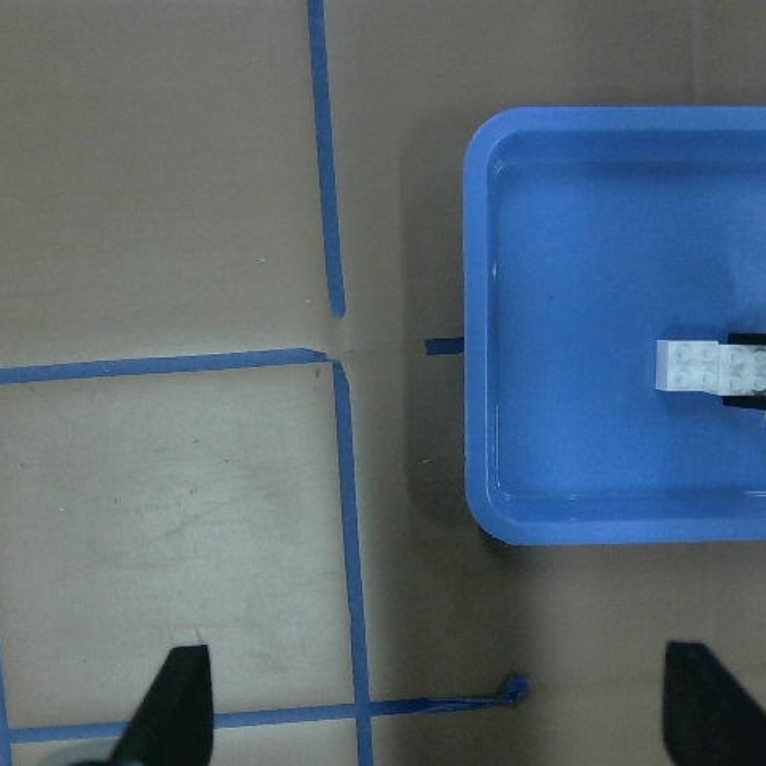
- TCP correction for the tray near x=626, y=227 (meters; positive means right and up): 0.14, 0.13
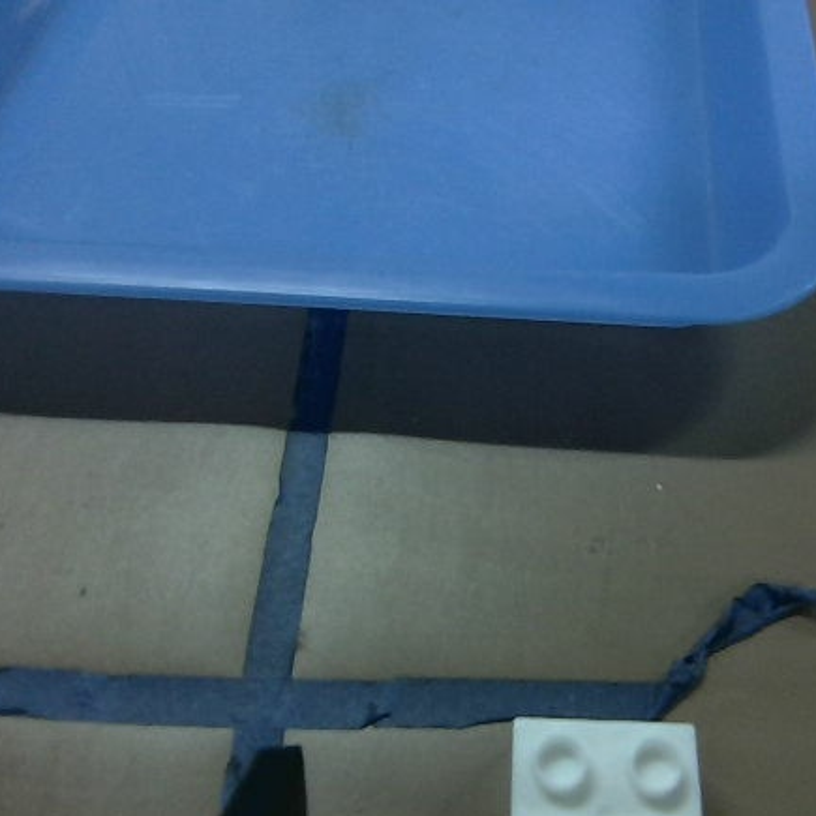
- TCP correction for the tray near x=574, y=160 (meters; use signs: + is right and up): 0.01, 0.14
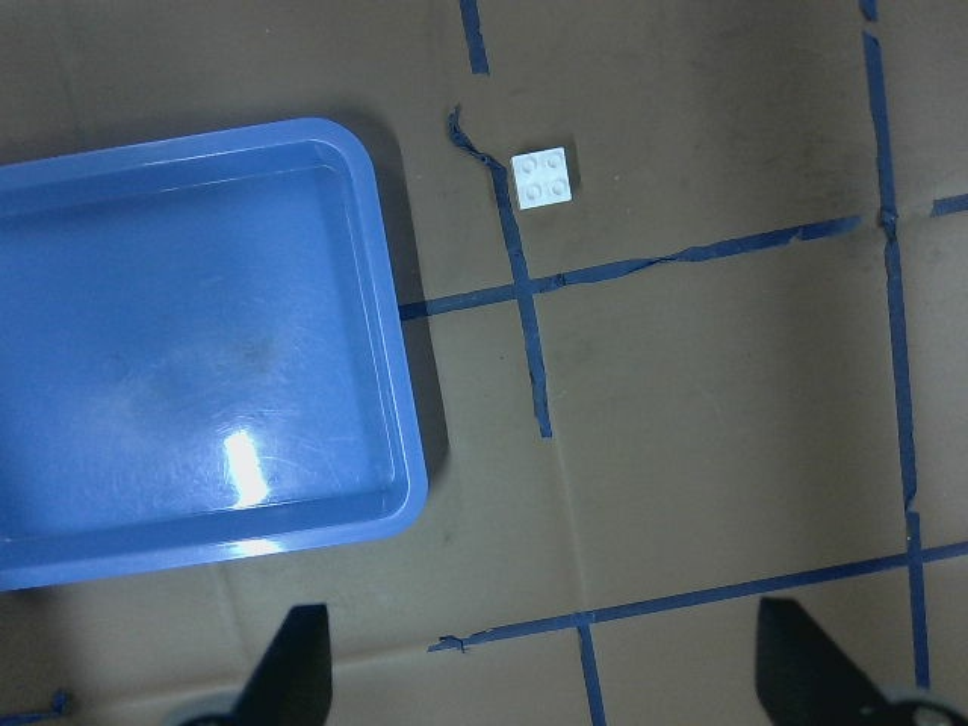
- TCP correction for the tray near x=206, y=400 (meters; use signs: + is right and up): -0.20, 0.00
